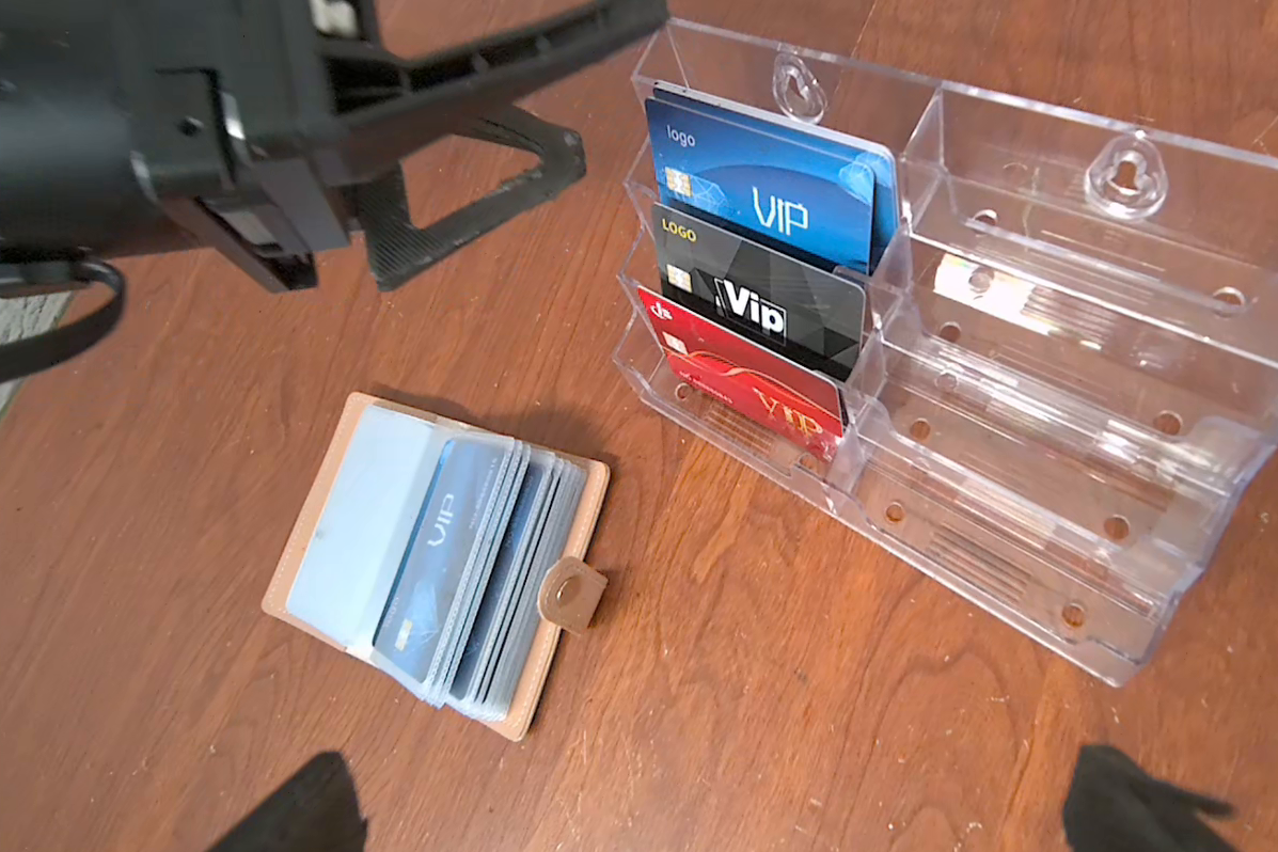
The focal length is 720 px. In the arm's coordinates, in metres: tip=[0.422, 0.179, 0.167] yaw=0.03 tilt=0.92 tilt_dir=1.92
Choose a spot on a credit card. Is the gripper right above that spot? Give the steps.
Credit card: at (777, 299)
Spot straight below the gripper: (908, 741)
Gap right in the image ≈ -0.021 m
Gap up in the image ≈ 0.124 m
Image right, in the arm's axes = (cos(yaw), sin(yaw)) = (cos(0.03), sin(0.03)) = (1.000, 0.030)
Image up, in the arm's axes = (-sin(yaw), cos(yaw)) = (-0.030, 1.000)
Move = gap right · image right + gap up · image up = -0.021 · (1.000, 0.030) + 0.124 · (-0.030, 1.000) = (-0.025, 0.123) m
New position = tip + move = (0.422, 0.179) + (-0.025, 0.123) = (0.397, 0.302) m
Length of the move = √((-0.025)² + 0.123²) = 0.126 m
Lined up (within 0.02 m)? 0.126 ≥ 0.02, so no
